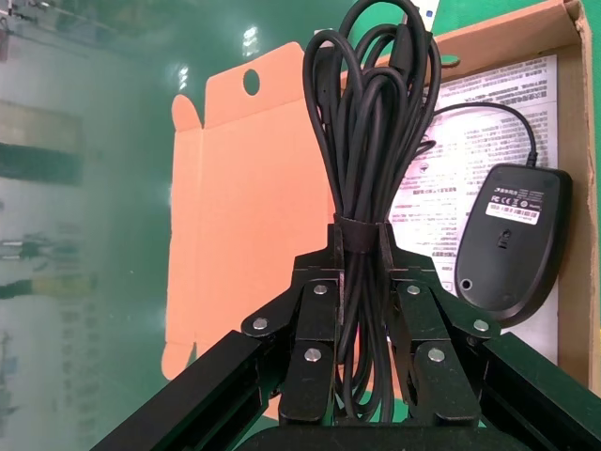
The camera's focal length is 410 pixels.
Is pixel (431, 375) nearer to the camera than pixel (595, 294), or the other way round?
I'd say pixel (431, 375).

What's the z-distance of pixel (269, 290) from the camera (m)? No need to be exact.
It's roughly 0.42 m from the lens.

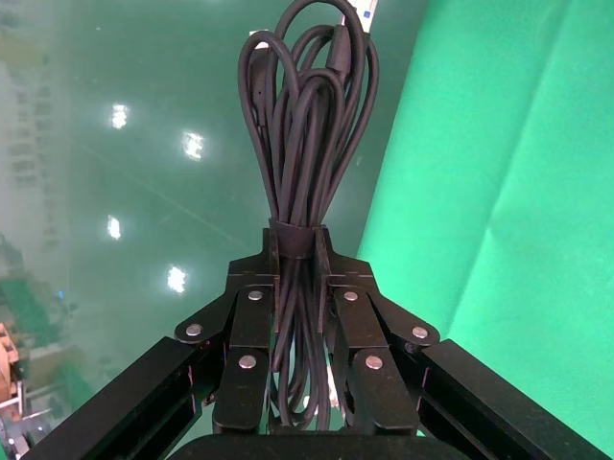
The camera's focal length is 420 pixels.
Is pixel (416, 330) nearer to the camera than pixel (139, 23), or the other way round?
I'd say pixel (416, 330).

What's the z-distance of pixel (600, 59) from the camera (m)? No need to be exact.
It's roughly 0.31 m from the lens.

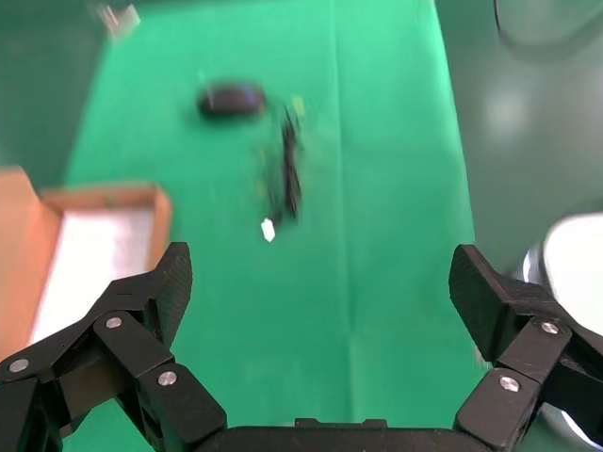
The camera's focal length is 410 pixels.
Is pixel (257, 355) nearer to the camera than pixel (309, 131), or the other way round?
I'd say pixel (257, 355).

What's the z-distance of pixel (216, 427) from the camera (m)? No need to be exact.
It's roughly 0.07 m from the lens.

